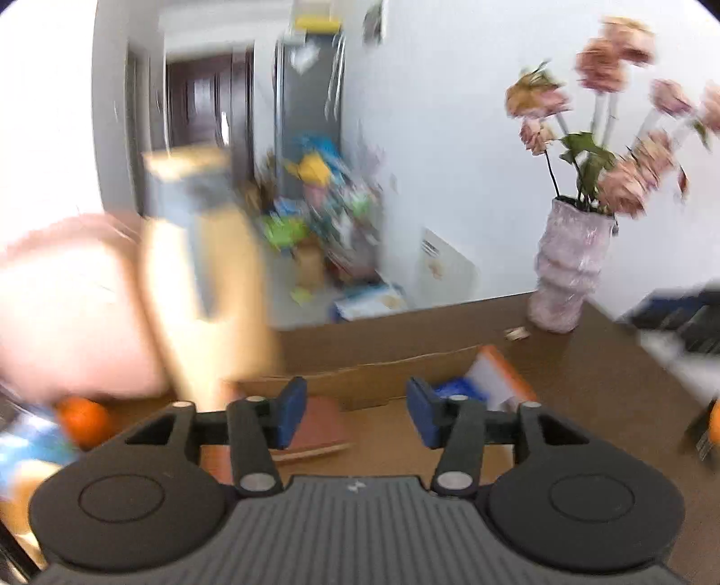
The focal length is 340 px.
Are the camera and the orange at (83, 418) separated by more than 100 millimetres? Yes
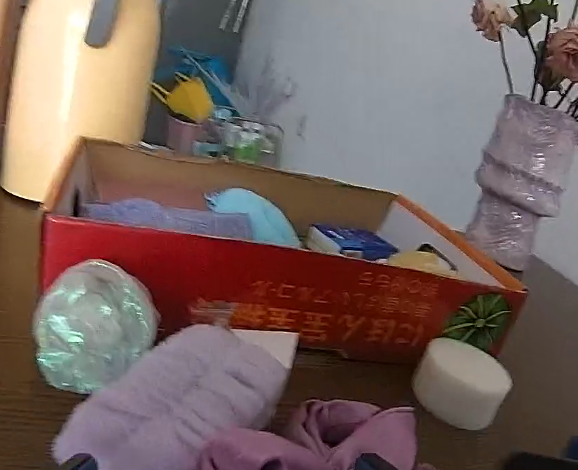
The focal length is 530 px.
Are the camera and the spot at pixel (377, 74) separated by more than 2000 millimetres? No
